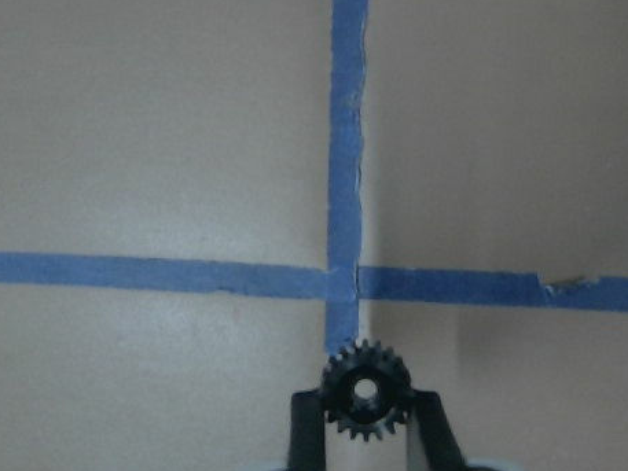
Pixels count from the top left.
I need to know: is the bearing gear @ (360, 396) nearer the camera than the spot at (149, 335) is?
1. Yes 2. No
1
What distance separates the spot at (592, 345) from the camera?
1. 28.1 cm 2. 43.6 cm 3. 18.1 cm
3
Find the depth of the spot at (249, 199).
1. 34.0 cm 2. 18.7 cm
2
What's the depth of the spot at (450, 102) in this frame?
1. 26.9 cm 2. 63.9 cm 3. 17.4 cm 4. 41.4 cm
3
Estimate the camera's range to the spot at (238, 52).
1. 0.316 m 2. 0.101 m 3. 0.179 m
3
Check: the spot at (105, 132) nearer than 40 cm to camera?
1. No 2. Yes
2
